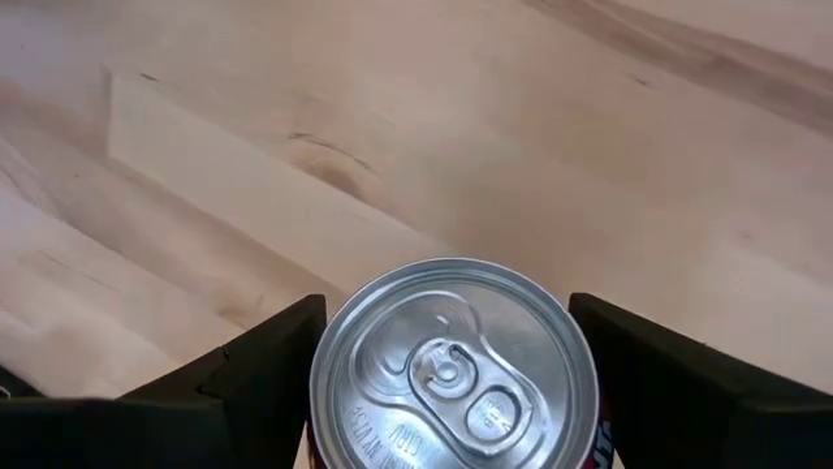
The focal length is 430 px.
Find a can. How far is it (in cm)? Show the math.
Pixel: (456, 384)
Edges: (313, 363), (592, 363)
Apparent span = 592 - 313 = 279 px
Real span ≈ 5.4 cm
Depth = focal length × real span / apparent span = 430 × 5.4 / 279 = 8.3 cm
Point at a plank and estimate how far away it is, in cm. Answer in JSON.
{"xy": [331, 233], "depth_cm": 18.1}
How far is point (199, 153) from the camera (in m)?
0.189
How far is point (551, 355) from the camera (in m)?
0.082
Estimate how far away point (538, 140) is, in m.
0.144
